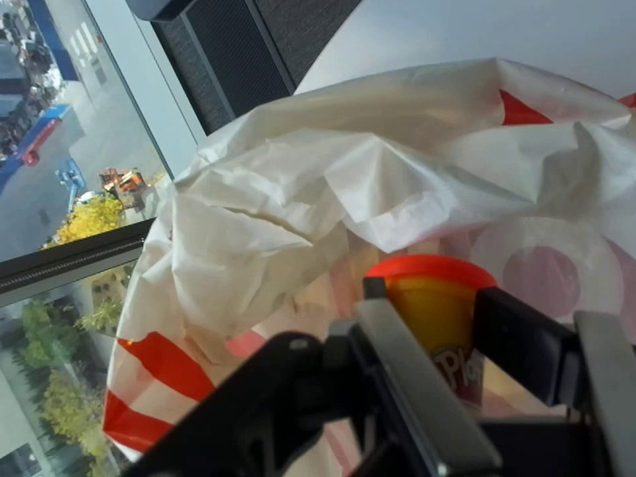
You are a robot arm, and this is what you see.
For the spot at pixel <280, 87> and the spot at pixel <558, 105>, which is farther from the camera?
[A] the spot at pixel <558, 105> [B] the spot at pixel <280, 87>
B
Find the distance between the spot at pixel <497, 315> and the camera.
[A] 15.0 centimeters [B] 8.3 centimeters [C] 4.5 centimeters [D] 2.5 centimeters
A
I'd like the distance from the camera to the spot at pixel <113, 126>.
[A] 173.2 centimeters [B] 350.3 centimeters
A
